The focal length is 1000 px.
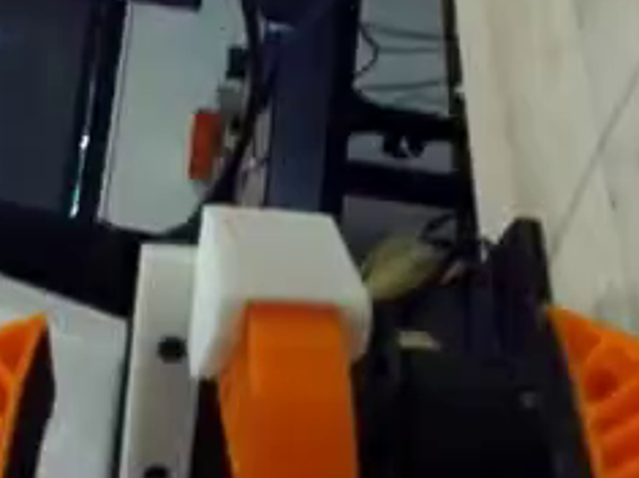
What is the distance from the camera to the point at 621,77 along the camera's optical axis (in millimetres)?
436

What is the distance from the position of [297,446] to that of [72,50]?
2.683 metres

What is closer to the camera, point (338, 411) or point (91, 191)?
point (338, 411)

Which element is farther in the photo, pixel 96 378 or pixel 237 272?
pixel 96 378

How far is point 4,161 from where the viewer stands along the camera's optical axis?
2517mm

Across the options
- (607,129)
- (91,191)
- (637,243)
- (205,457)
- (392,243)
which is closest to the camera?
(205,457)

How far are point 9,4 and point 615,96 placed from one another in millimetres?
2588

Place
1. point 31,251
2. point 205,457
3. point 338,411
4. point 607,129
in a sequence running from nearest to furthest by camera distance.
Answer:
point 338,411 < point 205,457 < point 31,251 < point 607,129

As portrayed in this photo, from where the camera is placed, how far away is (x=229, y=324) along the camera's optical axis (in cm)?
20.7

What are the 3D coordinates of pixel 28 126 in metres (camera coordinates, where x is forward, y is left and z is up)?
(2.579, 0.759, 0.294)

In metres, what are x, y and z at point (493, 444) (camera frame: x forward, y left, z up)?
(0.424, -0.074, -0.088)

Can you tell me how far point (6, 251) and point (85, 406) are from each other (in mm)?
77

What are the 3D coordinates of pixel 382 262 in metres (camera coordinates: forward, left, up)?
(1.840, -0.114, -0.044)

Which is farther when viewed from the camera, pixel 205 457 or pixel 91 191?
pixel 91 191

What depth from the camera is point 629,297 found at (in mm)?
403

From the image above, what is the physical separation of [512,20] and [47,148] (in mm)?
2151

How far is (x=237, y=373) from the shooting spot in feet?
0.682

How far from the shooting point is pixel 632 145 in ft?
1.379

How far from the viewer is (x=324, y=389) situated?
0.192 meters

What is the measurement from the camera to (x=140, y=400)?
0.866 ft

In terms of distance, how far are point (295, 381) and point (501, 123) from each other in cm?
39.9

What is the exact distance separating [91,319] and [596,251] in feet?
0.768

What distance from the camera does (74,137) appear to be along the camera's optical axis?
258.8 centimetres
